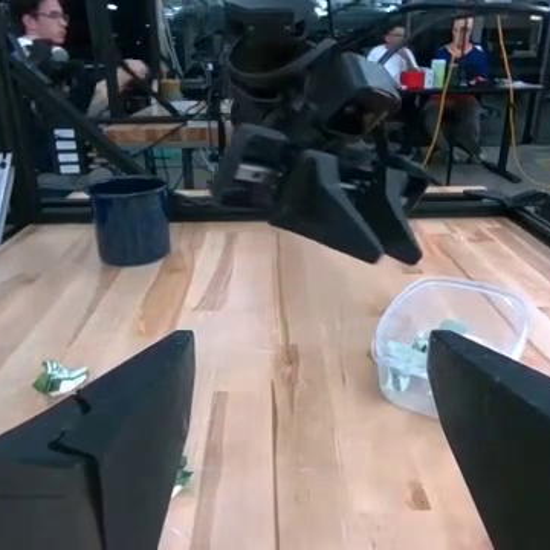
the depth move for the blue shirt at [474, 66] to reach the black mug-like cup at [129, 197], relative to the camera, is closer
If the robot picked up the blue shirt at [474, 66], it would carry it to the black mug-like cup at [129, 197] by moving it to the left in the frame.
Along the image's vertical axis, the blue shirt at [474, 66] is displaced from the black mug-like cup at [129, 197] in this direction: up.
